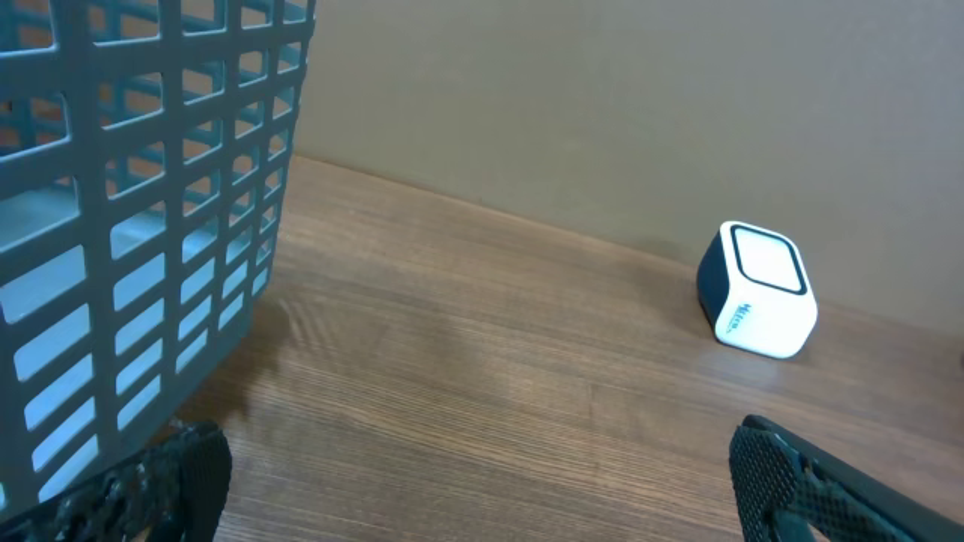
(1) Estimate the distance from the fingertips to the white barcode scanner. [centimeters] Just the number.
Solution: 44.3
